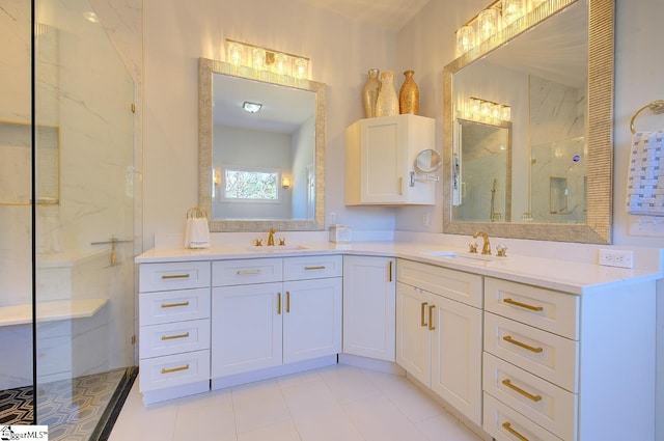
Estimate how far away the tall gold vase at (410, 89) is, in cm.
249.4
